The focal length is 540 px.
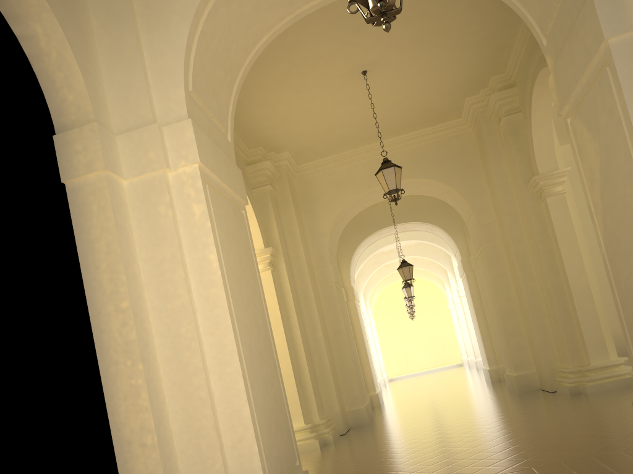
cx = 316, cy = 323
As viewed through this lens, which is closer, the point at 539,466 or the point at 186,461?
the point at 186,461

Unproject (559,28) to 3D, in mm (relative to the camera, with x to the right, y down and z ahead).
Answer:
(2362, -2878, 5270)

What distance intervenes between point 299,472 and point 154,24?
4.73 metres

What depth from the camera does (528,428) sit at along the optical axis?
26.2 ft

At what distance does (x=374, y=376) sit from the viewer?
1840 centimetres

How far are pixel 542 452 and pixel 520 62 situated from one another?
7727mm

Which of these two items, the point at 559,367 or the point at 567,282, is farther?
the point at 559,367

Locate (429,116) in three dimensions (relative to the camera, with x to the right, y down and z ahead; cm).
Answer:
(257, -471, 1233)

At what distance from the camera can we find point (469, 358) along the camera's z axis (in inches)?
1158

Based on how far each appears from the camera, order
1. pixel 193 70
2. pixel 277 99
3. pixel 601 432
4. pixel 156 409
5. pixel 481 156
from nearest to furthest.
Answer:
pixel 156 409, pixel 193 70, pixel 601 432, pixel 277 99, pixel 481 156

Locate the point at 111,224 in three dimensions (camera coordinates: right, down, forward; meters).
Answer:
(-1.76, -0.85, 4.66)

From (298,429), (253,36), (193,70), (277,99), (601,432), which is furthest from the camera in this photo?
(298,429)

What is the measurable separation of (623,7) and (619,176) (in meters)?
1.33

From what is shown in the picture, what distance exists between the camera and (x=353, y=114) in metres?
11.4

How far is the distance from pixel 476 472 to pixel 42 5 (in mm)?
6072

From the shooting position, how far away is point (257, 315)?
5.74 m

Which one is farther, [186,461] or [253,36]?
[253,36]

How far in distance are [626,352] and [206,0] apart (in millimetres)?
15627

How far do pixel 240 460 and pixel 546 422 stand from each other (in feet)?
17.4

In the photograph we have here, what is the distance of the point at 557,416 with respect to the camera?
834cm

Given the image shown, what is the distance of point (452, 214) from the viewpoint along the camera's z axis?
17.3 m

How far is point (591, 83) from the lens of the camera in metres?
4.91

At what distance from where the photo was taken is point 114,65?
507cm
